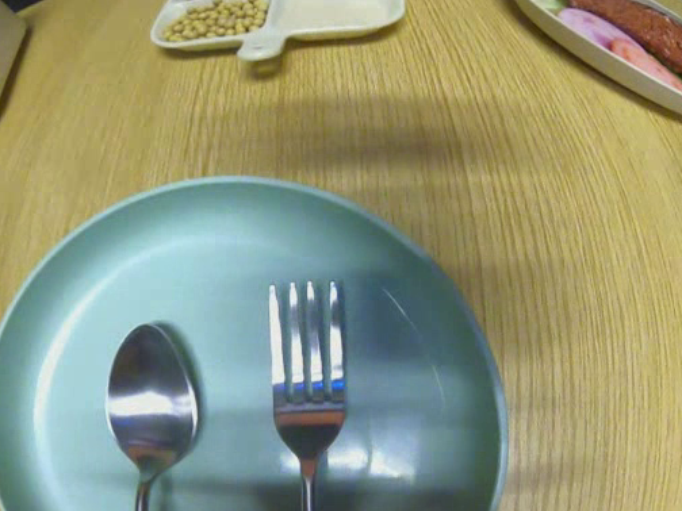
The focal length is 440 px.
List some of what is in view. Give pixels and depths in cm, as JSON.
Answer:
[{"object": "steel fork", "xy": [307, 367], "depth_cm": 14.9}, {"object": "pale green plate", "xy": [72, 279], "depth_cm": 16.0}]

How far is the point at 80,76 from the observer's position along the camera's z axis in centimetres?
25.1

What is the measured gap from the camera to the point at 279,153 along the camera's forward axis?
0.676 feet

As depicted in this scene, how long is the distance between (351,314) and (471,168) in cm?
10.0

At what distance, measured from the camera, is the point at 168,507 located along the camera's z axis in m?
0.137

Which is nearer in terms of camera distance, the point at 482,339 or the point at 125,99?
the point at 482,339

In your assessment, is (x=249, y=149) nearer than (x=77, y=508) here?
No

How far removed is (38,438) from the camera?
143 mm

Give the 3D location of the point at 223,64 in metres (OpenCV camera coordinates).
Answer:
(-0.066, -0.136, 0.239)

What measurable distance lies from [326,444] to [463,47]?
0.255 m

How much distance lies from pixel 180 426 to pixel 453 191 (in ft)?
0.524

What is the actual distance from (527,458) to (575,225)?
0.393 ft

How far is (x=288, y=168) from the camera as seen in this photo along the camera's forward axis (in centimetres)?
20.2

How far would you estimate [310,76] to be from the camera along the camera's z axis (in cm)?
22.8

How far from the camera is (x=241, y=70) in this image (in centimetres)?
23.4

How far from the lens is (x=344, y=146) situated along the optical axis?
0.206 meters

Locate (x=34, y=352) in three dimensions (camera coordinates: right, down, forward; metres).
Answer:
(-0.130, 0.040, 0.152)

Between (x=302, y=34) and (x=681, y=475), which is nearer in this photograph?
(x=681, y=475)
